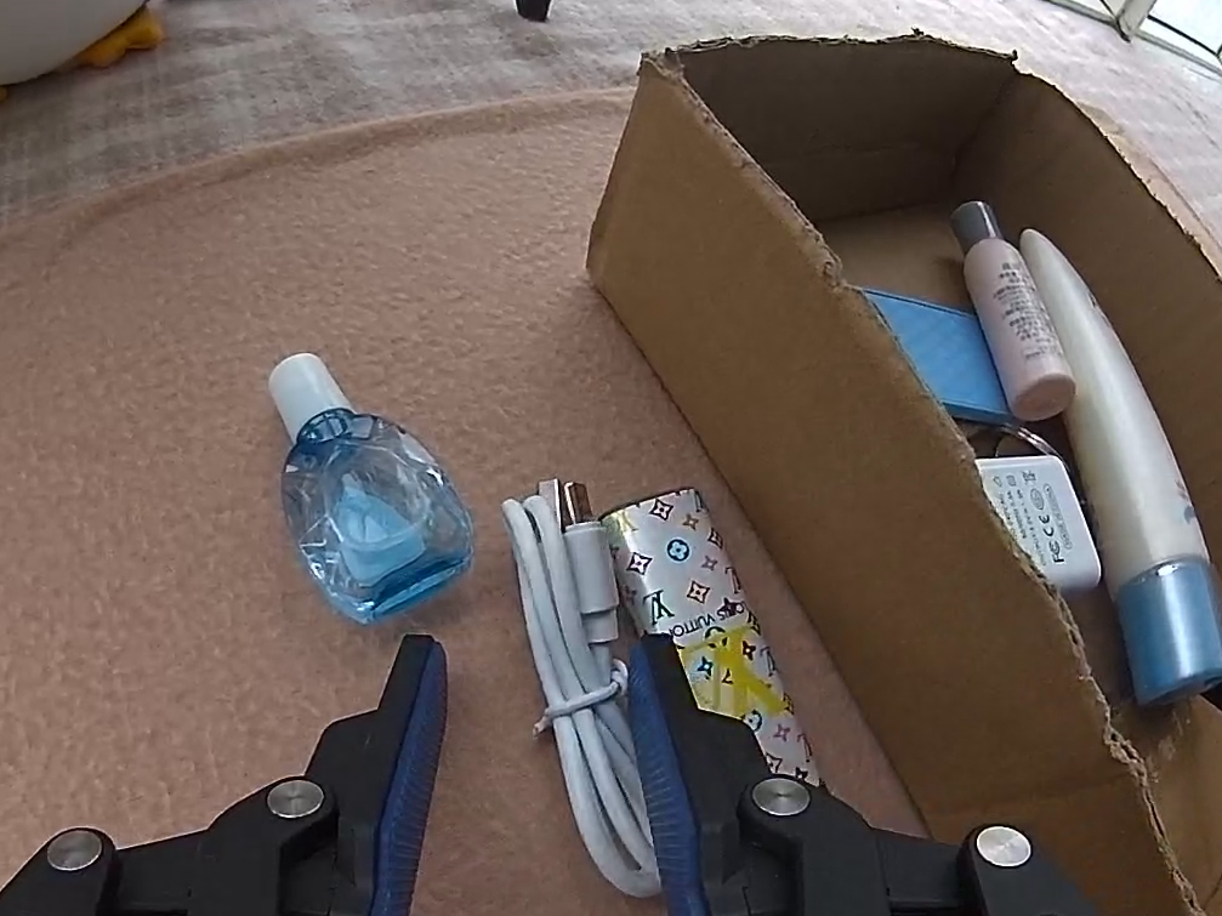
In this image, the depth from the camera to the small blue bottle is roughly twelve centimetres.
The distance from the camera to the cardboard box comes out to ten centimetres.
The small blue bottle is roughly three centimetres across.
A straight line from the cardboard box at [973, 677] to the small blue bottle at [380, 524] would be ten centimetres long.
